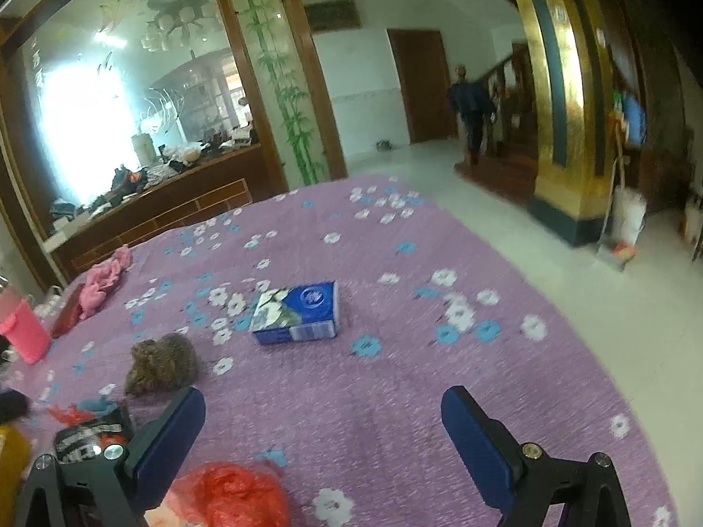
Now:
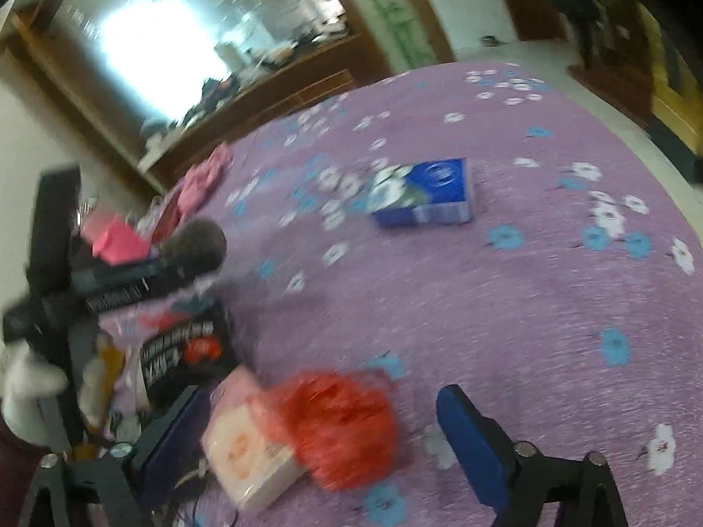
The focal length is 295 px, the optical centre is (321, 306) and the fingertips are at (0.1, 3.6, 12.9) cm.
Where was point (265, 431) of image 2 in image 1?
[179, 513]
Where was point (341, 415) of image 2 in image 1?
[241, 494]
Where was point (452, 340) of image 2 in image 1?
[325, 432]
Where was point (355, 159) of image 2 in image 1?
[241, 280]
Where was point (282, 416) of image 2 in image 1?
[192, 499]
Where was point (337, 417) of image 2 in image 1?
[238, 496]
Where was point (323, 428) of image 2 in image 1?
[228, 505]
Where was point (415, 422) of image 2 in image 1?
[303, 497]
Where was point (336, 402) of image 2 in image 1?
[235, 485]
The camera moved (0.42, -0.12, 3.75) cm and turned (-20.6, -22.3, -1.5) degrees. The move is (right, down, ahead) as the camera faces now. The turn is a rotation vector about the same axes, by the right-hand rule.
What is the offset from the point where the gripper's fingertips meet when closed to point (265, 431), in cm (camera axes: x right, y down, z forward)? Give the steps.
Match in image 1: (179, 513)
Lens distortion: too large to triangulate
Depth ≈ 12.9 cm
Right of the camera ≈ -2.7 cm
Down from the camera ≈ 5.9 cm
Offset = (right, down, depth) − fingertips = (-2.7, 5.9, 12.9) − (0.1, 3.6, 12.9) = (-2.8, 2.3, 0.0) cm
Between the fingers? no
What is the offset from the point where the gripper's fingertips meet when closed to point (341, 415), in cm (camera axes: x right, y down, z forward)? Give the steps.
Match in image 1: (241, 494)
Lens distortion: too large to triangulate
Depth ≈ 11.7 cm
Right of the camera ≈ 0.8 cm
Down from the camera ≈ 4.6 cm
Offset = (right, down, depth) − fingertips = (0.8, 4.6, 11.7) − (0.1, 3.6, 12.9) = (0.7, 1.0, -1.2) cm
Between the fingers? yes
